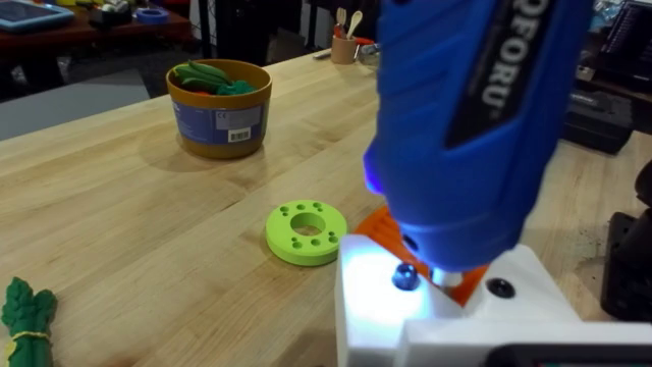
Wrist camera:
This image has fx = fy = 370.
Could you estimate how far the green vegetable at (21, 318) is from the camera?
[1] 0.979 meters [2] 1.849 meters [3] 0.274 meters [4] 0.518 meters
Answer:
[3] 0.274 meters
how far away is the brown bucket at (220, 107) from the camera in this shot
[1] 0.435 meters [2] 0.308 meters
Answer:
[1] 0.435 meters
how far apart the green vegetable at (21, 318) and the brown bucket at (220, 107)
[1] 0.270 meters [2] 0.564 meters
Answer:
[1] 0.270 meters
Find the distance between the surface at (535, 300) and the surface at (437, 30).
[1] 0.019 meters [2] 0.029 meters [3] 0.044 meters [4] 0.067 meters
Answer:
[4] 0.067 meters
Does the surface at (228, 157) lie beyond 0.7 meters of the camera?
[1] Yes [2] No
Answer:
[2] No
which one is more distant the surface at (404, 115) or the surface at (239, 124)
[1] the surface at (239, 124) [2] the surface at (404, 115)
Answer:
[1] the surface at (239, 124)
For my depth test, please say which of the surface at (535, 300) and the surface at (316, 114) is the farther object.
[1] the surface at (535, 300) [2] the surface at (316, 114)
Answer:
[2] the surface at (316, 114)
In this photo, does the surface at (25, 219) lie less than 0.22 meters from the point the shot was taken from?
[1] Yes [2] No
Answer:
[2] No
